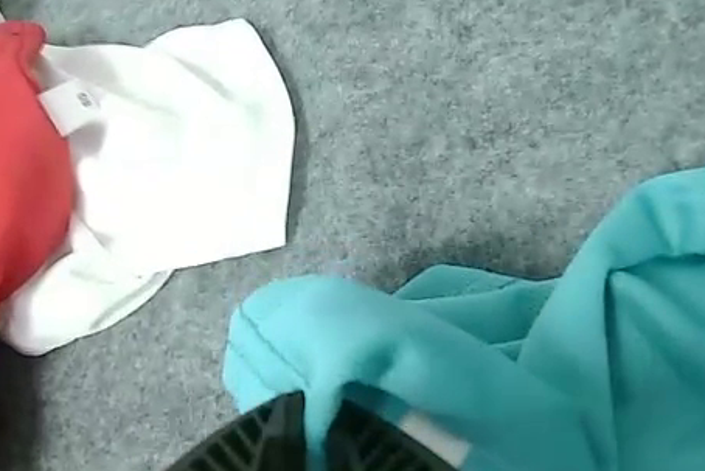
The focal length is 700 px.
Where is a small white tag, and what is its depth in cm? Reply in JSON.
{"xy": [70, 104], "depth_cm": 23.0}
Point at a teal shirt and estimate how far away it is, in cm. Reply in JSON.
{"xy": [651, 400], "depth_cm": 14.0}
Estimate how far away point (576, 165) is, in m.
0.187
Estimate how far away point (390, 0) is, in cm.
23.0
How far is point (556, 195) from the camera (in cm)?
18.7
